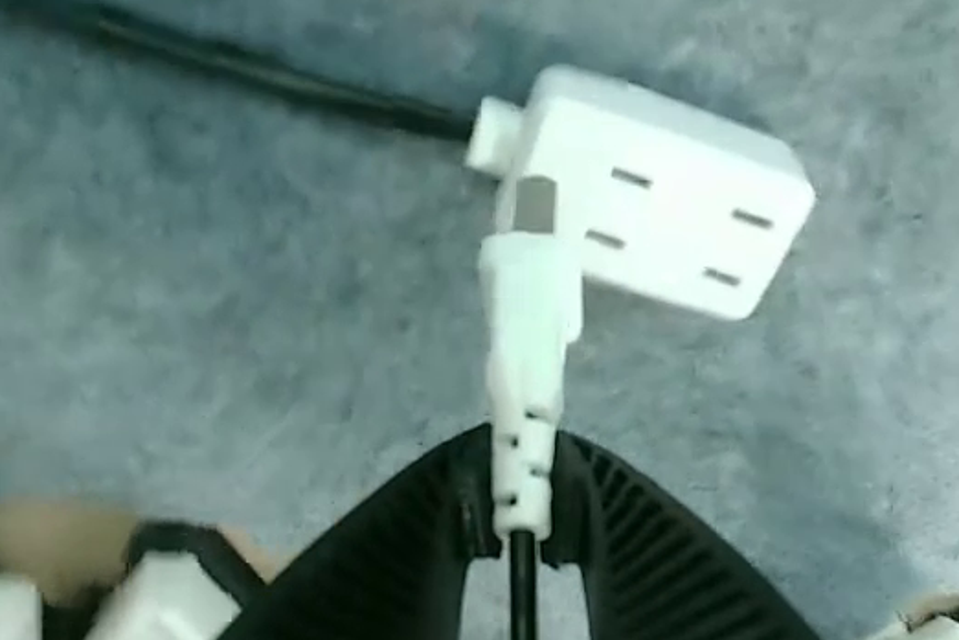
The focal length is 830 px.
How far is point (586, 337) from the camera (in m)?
0.17
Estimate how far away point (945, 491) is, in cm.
20.9
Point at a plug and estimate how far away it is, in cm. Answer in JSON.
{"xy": [686, 216], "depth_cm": 13.7}
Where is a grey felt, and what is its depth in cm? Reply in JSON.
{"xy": [232, 330], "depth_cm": 15.7}
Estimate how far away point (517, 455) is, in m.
0.12
